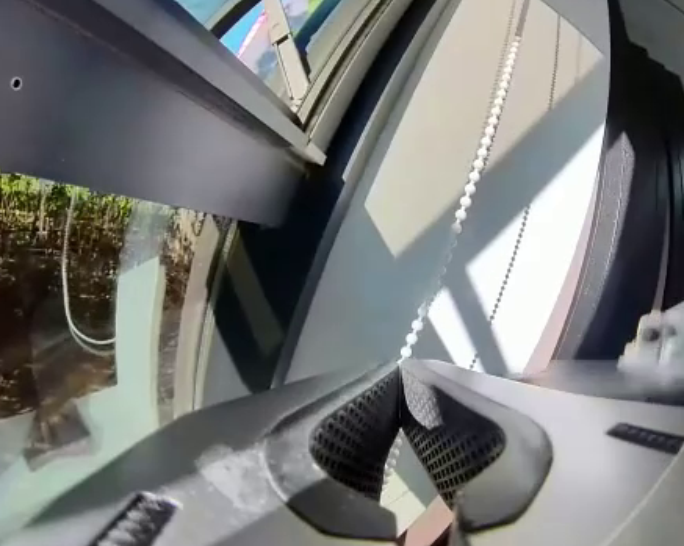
**Question:** ok so the spot at pixel (542, 194) and the spot at pixel (410, 125), which one is further away from the camera in this shot
**Answer:** the spot at pixel (410, 125)

**Question:** How far does the spot at pixel (564, 133) lie from the point of view of this shot (centimeters)?
**Answer:** about 15.7 cm

**Question:** How far into the scene is the spot at pixel (500, 94), counting from the camera (centimeters)?
**Answer:** about 18.1 cm

**Question:** From where the camera is, is the spot at pixel (468, 290) the more distant one compared to the spot at pixel (259, 315)? Yes or no?
**Answer:** no

**Question:** What's the depth to the spot at pixel (393, 349) (centimeters)?
**Answer:** about 24.6 cm

**Question:** What is the distance between the spot at pixel (259, 315) and the spot at pixel (564, 133), measured point to point (centimeters)?
**Answer:** about 40.1 cm

